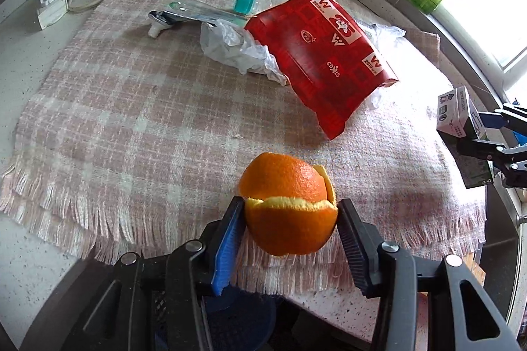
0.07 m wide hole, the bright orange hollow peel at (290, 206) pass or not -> Yes.
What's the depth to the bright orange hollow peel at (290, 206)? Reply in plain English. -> About 0.092 m from the camera.
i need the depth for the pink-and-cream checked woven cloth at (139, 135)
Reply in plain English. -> 0.149 m from the camera.
